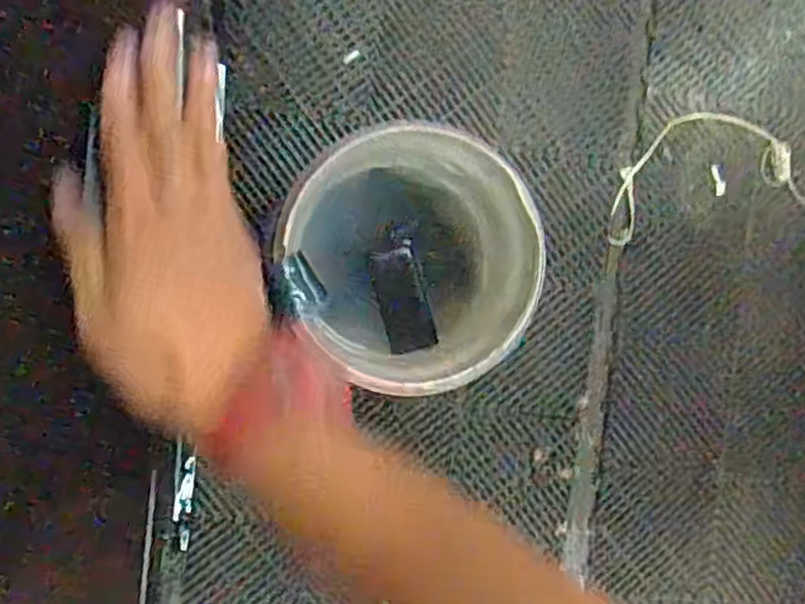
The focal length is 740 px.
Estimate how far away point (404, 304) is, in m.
1.02
